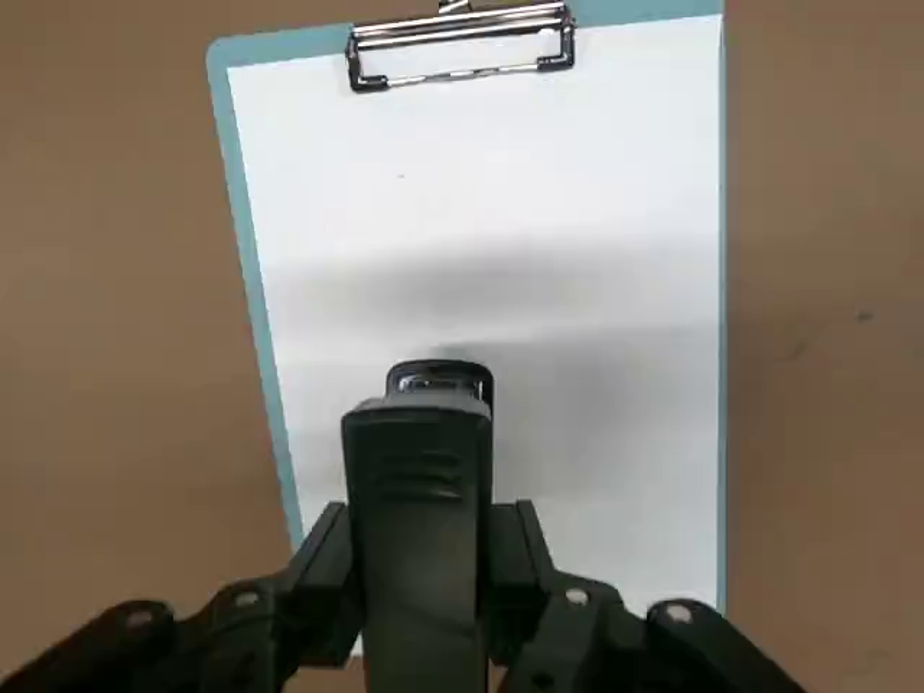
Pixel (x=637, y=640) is 17.8 cm above the table.
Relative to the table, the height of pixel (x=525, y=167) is 0.0 cm.
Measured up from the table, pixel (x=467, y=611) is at 15.2 cm.
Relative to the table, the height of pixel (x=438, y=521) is 15.1 cm.
